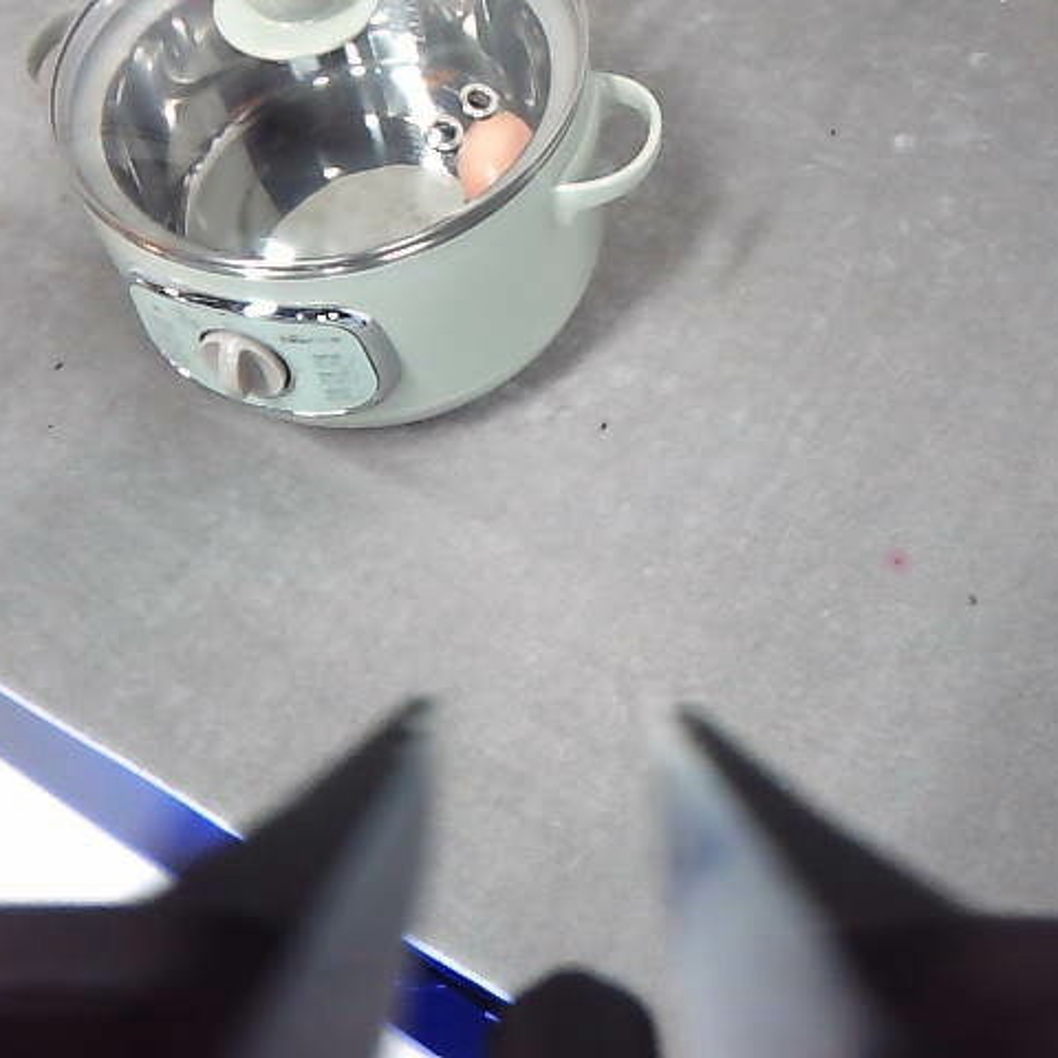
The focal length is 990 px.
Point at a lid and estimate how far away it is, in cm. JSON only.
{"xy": [353, 155], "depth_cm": 55.0}
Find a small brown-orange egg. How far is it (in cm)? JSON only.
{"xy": [494, 142], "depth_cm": 49.7}
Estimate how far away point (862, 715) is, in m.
0.44
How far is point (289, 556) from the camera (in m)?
0.49
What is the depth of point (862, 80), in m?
0.60
